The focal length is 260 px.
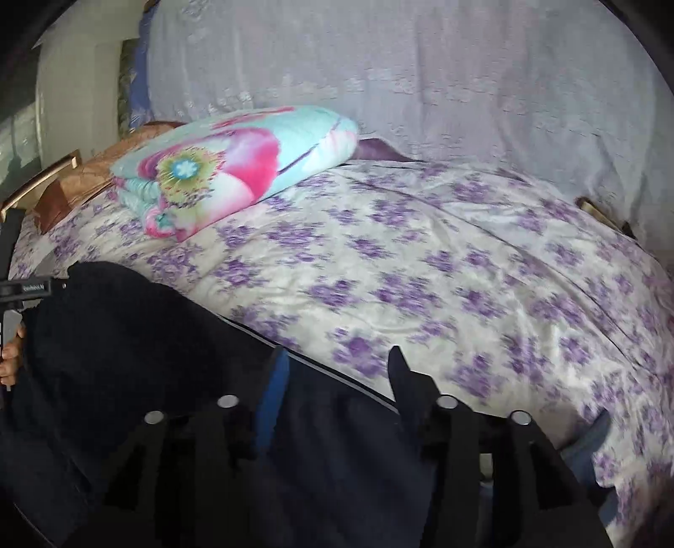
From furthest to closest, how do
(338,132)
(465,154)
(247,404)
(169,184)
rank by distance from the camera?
(338,132)
(465,154)
(169,184)
(247,404)

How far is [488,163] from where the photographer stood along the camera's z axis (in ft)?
1.20

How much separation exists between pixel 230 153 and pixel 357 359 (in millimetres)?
301

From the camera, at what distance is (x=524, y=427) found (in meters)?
0.06

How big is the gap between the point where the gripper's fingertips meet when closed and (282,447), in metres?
0.08

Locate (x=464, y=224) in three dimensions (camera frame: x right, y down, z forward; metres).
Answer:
(0.187, -0.093, 0.347)

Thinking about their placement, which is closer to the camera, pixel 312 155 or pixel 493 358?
pixel 493 358

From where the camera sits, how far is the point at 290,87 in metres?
0.48

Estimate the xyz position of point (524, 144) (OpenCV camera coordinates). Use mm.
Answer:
(318, -243, 307)

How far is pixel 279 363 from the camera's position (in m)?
0.10

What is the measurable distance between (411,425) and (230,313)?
0.667 feet

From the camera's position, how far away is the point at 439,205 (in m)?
0.37

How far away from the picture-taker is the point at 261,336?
8.32 inches

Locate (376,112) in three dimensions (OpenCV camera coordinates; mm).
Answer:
(80, -370, 455)

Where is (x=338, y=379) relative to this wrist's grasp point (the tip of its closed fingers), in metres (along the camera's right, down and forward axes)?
(-0.001, 0.031, 0.052)

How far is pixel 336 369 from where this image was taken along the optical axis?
0.20 m

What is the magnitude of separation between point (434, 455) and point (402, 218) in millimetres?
356

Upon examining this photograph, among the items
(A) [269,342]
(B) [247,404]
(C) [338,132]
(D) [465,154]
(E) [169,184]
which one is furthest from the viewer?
(C) [338,132]

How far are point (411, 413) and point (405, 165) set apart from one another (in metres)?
0.49

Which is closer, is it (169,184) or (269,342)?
(269,342)

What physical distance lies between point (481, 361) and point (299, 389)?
0.17m

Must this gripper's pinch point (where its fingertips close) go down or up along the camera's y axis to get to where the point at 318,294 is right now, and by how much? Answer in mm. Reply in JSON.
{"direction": "up", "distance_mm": 29}

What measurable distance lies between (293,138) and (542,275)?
0.43 metres

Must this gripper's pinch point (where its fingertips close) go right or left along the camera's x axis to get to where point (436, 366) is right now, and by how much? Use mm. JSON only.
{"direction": "right", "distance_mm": 82}

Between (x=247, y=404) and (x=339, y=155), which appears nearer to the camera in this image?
(x=247, y=404)

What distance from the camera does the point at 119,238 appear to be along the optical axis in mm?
288

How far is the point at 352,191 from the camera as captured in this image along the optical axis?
0.42 meters
